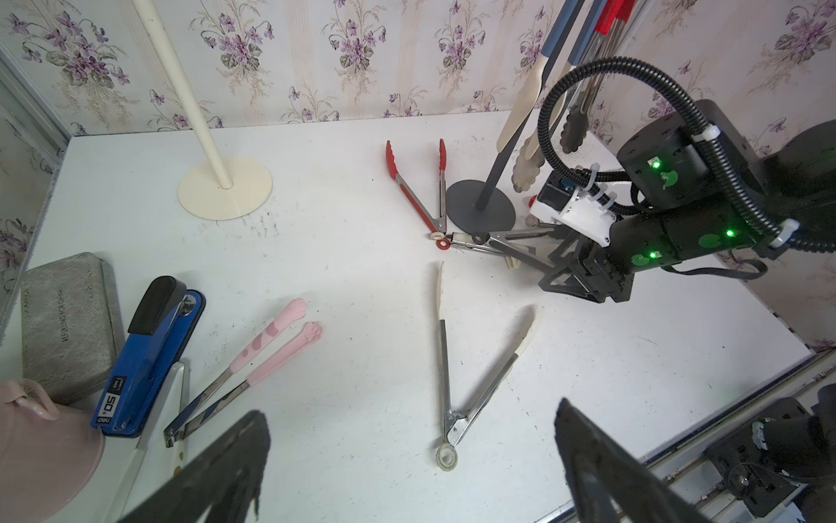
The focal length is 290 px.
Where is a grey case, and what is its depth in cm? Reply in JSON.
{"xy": [74, 334], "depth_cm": 30.9}
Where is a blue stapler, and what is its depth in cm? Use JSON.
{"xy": [170, 309], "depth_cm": 33.0}
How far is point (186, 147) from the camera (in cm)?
52.1
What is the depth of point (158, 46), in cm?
31.6
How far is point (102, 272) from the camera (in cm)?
36.4
